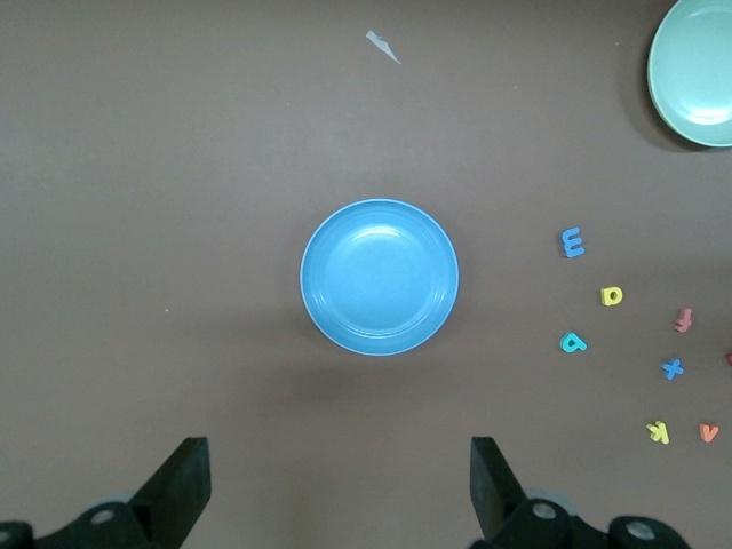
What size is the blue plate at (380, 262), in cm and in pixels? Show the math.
True size ~ 19.7 cm
Edge pixels: (301, 277), (458, 277)
Apparent size = 458 - 301 = 157 px
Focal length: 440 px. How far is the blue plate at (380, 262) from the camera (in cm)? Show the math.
Distance = focal length * true size / apparent size = 440 * 19.7 / 157 = 55.2 cm
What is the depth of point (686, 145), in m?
0.572
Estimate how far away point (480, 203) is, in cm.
57.2
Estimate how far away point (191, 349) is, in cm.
58.1
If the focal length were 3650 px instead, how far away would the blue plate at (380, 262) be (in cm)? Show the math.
Distance = focal length * true size / apparent size = 3650 * 19.7 / 157 = 458.0 cm
